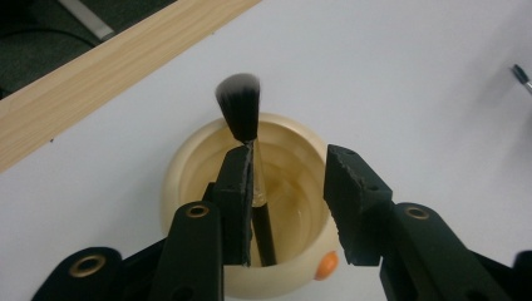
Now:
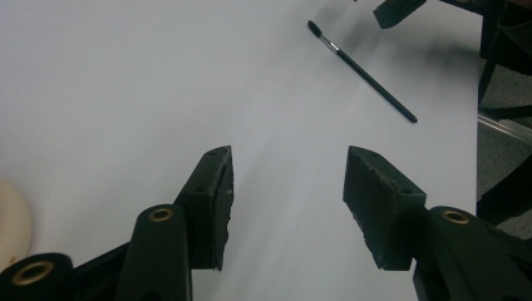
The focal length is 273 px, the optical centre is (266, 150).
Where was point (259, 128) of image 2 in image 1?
[468, 168]
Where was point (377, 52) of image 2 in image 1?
out of view
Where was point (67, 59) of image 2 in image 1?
[306, 72]
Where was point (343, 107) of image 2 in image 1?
out of view
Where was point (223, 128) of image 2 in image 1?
[437, 162]
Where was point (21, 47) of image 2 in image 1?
[273, 56]
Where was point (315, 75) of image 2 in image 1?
[520, 125]
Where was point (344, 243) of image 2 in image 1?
out of view
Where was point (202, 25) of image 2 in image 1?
[411, 55]
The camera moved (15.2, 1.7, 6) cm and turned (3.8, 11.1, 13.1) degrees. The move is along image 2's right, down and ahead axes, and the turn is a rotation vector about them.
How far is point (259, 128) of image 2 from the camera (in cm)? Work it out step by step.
Match in image 1: (468, 168)
Lens distortion: small
Without the rotation = (468, 168) rotated by (-3.8, -11.1, -13.1) degrees = (397, 147)
Shift in x = 397 - 259 = 138 px
Pixels from centre = 397 - 266 = 131 px
Depth = (focal length * move right - pixels from centre * move ahead) / shift = (273 * 15.2 - 131 * 6) / 138 = (4149.6 - 786) / 138 = 3363.6 / 138 = 24.4 cm
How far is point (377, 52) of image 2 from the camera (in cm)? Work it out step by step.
Match in image 1: out of view, so can't triangulate
Depth by eye ≈ 31.9 cm
